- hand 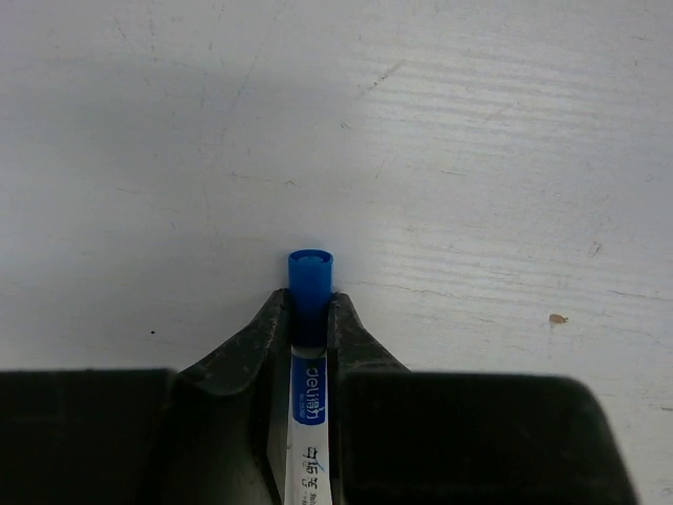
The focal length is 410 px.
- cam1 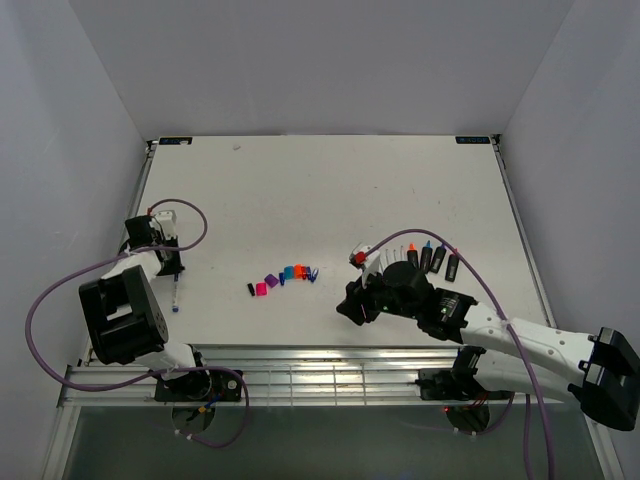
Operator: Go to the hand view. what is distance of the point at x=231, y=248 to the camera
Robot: 0.144 m.
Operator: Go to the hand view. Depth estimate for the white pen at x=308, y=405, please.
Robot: 0.152 m.
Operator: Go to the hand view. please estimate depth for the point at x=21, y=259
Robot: 0.145 m.
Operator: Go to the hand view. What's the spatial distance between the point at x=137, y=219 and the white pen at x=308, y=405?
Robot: 0.090 m.
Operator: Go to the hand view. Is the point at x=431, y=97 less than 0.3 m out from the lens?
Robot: Yes.
